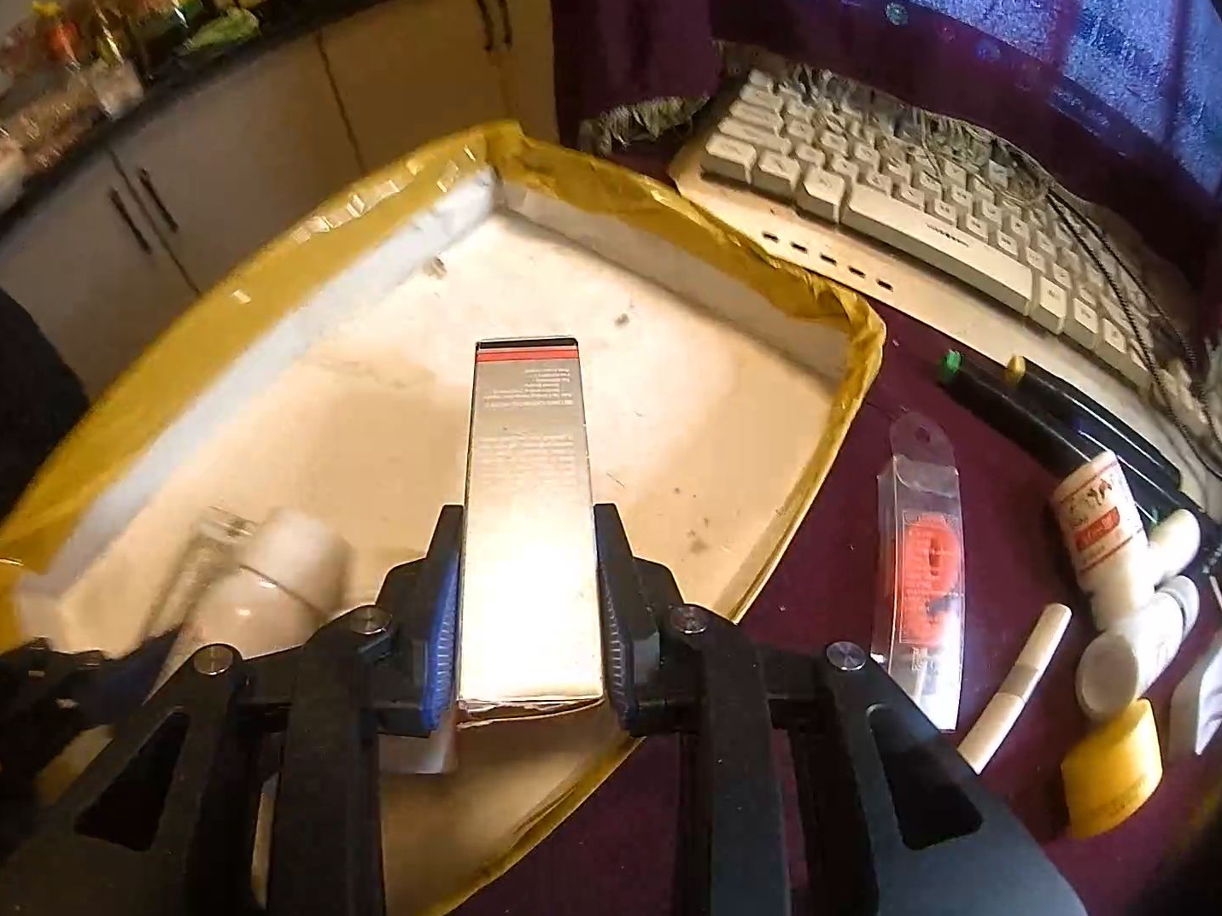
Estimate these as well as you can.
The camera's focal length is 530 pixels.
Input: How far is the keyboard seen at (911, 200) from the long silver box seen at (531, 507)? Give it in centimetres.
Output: 23.3 centimetres
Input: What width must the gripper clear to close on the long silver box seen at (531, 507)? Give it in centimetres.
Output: It's about 2.5 centimetres across.
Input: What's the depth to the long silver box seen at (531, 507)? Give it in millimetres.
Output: 99 millimetres from the camera.
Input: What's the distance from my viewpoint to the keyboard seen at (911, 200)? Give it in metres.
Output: Somewhere near 0.193 metres.
